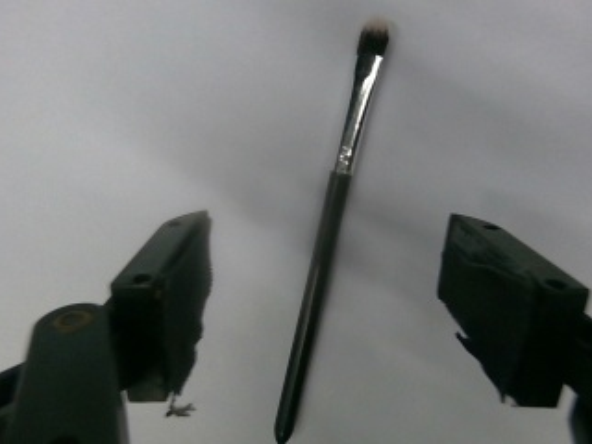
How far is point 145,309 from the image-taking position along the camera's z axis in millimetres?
68

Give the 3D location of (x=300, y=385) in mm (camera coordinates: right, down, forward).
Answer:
(2, 63, 154)

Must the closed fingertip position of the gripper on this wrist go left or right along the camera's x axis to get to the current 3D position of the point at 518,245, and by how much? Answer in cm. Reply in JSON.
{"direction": "right", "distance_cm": 4.1}

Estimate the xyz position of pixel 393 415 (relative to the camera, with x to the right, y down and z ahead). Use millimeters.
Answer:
(37, 74, 154)

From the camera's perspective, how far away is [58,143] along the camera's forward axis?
0.491 ft

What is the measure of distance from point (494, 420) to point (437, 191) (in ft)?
0.293

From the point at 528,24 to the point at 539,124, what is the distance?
34mm

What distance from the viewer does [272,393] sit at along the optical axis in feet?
0.511

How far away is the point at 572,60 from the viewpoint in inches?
5.39

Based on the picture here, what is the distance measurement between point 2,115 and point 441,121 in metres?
0.163

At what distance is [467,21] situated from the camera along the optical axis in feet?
0.450

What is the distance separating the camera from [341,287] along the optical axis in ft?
0.491

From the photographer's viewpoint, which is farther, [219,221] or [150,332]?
[219,221]

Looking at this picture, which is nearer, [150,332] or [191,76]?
[150,332]

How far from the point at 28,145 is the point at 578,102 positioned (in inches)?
7.83

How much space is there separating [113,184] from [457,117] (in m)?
0.127

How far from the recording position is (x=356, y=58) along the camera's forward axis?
14.1 centimetres

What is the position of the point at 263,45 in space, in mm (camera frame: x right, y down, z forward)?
(-12, -63, 142)

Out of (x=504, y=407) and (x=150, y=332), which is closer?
(x=150, y=332)

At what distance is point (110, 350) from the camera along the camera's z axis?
0.059m

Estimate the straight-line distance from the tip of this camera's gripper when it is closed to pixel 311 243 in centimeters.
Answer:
3.6

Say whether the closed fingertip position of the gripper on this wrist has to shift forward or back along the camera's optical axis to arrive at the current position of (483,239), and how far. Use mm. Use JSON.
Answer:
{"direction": "back", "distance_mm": 25}

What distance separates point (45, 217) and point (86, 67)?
59mm

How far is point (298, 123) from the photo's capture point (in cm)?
14.4

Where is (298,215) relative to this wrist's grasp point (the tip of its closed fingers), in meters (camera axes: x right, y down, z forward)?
(-0.005, -0.009, 0.035)
